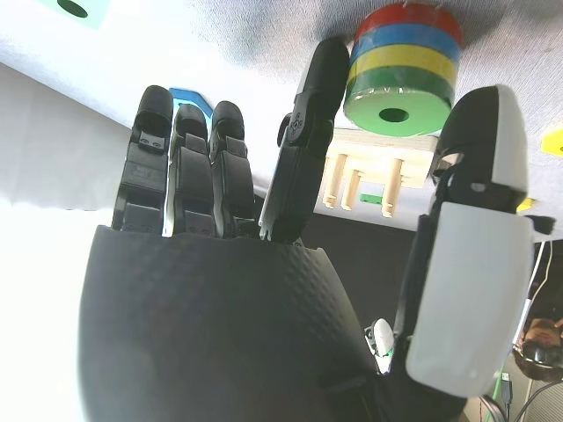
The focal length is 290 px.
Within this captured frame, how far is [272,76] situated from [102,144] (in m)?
0.31

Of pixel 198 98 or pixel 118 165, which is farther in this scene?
pixel 118 165

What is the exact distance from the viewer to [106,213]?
0.42 meters

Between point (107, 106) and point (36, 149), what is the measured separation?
0.313 feet

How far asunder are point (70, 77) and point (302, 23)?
0.782ft

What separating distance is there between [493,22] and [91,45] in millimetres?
228

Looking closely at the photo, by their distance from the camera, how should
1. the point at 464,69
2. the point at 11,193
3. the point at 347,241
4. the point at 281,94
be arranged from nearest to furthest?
the point at 464,69, the point at 281,94, the point at 11,193, the point at 347,241

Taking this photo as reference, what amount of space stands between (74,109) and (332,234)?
27.65 inches

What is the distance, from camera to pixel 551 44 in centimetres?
11.0

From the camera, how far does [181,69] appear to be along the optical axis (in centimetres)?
19.9

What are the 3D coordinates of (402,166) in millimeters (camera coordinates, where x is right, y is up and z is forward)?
(101, 59, 264)

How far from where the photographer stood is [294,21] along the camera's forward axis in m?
0.13

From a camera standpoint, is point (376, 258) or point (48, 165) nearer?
point (48, 165)

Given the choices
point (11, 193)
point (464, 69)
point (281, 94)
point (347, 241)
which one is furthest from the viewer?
point (347, 241)

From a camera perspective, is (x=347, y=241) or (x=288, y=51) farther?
(x=347, y=241)

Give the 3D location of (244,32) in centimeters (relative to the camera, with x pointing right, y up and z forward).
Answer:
(-2.3, 10.1, 14.6)

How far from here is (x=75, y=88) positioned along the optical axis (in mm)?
275

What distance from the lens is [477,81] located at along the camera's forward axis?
5.66 inches

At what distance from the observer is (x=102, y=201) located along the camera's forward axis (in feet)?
1.35

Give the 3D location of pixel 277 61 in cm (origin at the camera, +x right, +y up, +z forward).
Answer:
(-0.7, 9.7, 16.5)

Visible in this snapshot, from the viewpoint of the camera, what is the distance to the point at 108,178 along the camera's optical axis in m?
0.41

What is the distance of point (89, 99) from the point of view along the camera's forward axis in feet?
0.99

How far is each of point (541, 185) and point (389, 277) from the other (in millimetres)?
677
